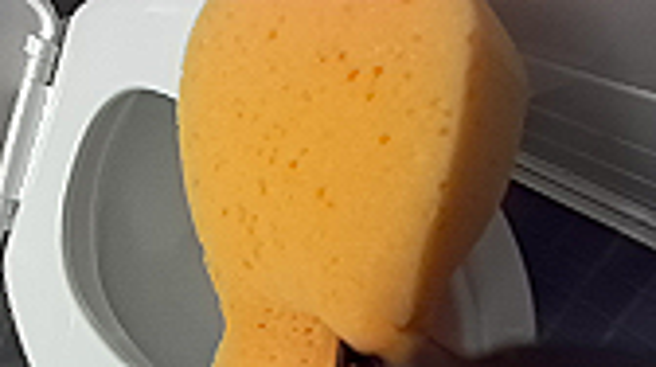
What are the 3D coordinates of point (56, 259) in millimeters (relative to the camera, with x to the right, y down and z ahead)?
(-259, 72, 335)

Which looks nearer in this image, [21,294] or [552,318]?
[21,294]

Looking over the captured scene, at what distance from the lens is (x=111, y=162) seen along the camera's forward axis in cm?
36.4

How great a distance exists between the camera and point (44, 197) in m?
0.342

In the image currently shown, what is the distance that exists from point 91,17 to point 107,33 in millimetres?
31

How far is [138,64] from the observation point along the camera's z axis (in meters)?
0.290

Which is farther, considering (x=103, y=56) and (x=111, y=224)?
(x=111, y=224)

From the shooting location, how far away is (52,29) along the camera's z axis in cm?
33.7

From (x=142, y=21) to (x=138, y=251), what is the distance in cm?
23.6

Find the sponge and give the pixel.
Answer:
[341, 165]

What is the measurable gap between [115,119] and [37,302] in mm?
196

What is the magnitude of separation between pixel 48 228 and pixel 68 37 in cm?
19.1

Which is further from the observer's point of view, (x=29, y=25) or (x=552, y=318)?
(x=552, y=318)

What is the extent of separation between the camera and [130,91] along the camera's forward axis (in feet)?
1.018

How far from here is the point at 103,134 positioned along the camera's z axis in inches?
13.42

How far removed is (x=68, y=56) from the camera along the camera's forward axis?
33.3 centimetres

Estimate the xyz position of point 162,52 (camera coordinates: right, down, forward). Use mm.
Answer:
(-127, -109, 275)

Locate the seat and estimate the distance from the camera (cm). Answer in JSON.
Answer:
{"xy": [60, 177], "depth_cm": 33.6}

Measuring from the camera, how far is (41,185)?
34.3 cm
